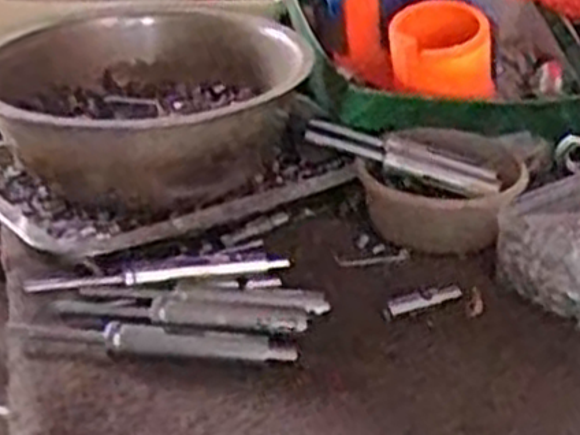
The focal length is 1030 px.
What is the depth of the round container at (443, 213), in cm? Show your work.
Edge pixels: (358, 178), (530, 178)
True size ≈ 11.9 cm
Size in pixels = 530 − 358 = 172 px
Depth = focal length × true size / size in pixels = 1030 × 11.9 / 172 = 71.3 cm
